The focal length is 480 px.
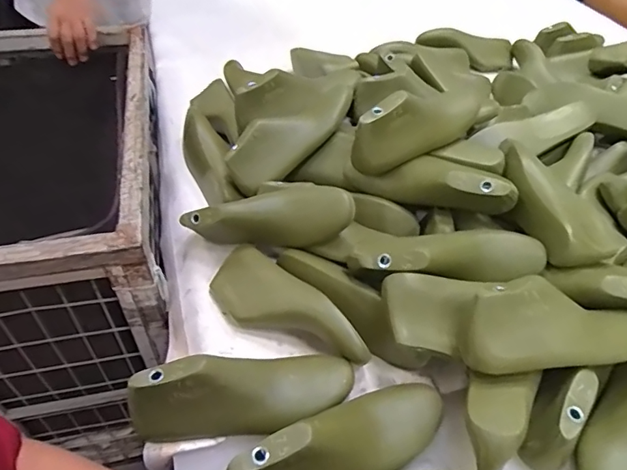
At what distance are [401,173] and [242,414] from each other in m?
0.395

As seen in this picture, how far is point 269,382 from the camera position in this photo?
528mm

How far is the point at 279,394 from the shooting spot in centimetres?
52.4

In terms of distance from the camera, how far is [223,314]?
65.2 centimetres

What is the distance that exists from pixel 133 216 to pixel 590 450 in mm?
599

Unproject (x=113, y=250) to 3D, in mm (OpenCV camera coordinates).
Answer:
(-244, 20, 588)

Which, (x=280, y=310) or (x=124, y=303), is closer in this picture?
(x=280, y=310)

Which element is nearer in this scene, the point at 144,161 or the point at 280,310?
the point at 280,310

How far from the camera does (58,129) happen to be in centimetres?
112.1

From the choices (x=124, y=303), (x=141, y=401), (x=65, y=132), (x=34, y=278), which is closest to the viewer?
(x=141, y=401)

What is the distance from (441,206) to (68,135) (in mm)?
906

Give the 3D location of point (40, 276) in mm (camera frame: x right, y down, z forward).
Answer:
(-335, 52, 590)

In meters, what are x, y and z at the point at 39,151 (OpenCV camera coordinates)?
(-0.655, -0.200, 1.151)

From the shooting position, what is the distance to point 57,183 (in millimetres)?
1220

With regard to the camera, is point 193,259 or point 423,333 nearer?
point 423,333

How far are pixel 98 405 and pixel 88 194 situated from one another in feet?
2.020

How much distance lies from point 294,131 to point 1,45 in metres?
0.645

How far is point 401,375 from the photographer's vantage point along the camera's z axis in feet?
1.971

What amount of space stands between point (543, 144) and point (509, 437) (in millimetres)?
547

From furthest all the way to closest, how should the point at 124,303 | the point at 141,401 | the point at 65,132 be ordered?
the point at 65,132 > the point at 124,303 > the point at 141,401

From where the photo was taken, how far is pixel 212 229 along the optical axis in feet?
2.217

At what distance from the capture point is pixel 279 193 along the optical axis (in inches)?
26.13

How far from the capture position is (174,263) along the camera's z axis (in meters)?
0.731
